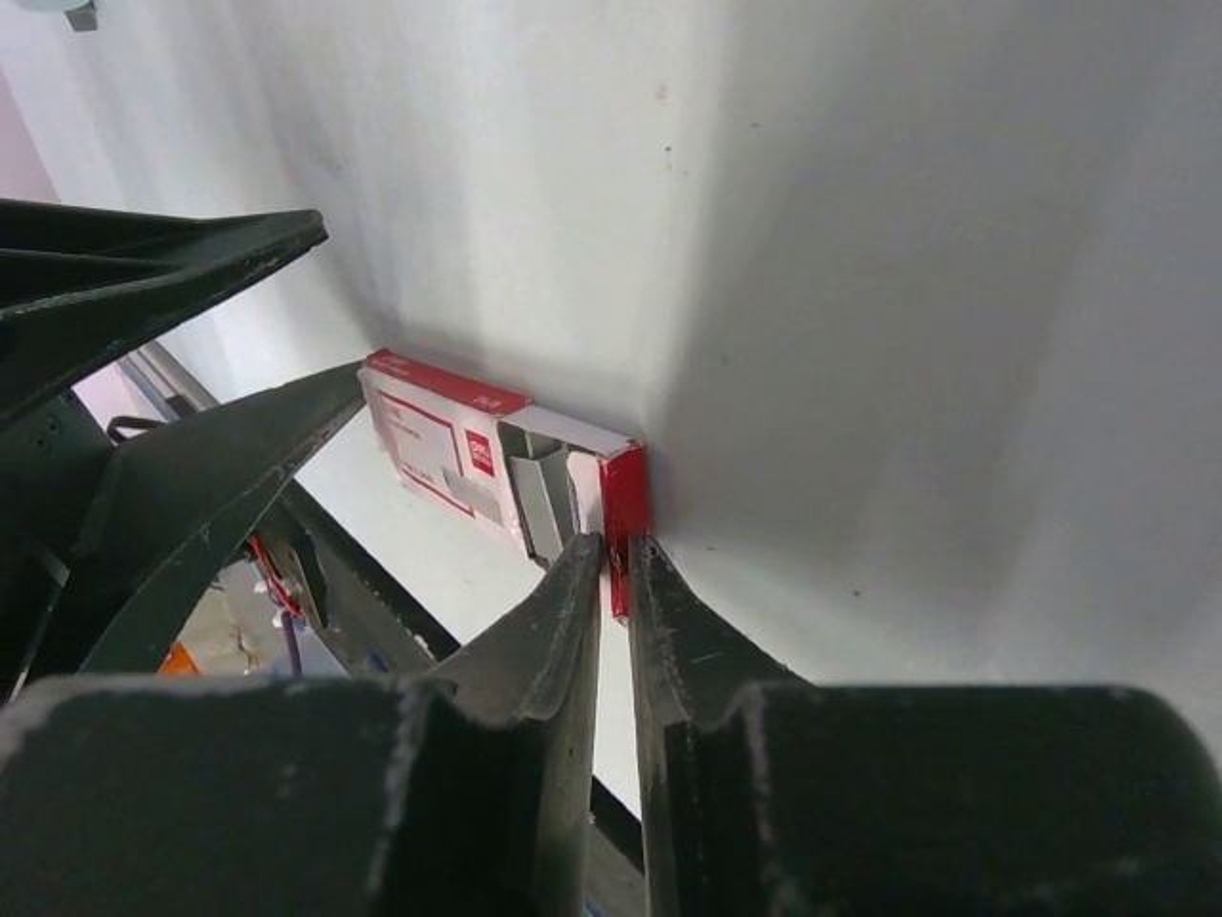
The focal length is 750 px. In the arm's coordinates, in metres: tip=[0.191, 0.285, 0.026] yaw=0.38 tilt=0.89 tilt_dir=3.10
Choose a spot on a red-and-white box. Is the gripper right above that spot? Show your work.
Red-and-white box: pixel (537, 476)
Spot straight below the gripper: (613, 547)
Error right in the image ≈ -0.021 m
Error up in the image ≈ 0.007 m
Image right, in the arm's axes = (cos(yaw), sin(yaw)) = (cos(0.38), sin(0.38)) = (0.929, 0.371)
Image up, in the arm's axes = (-sin(yaw), cos(yaw)) = (-0.371, 0.929)
Move = error right × image right + error up × image up = -0.021 × (0.929, 0.371) + 0.007 × (-0.371, 0.929) = (-0.022, -0.001) m
Target = tip + move = (0.191, 0.285) + (-0.022, -0.001) = (0.169, 0.284) m
Length of the move = √((-0.022)² + (-0.001)²) = 0.022 m
Lined up (within 0.02 m)? 0.022 ≥ 0.02, so no
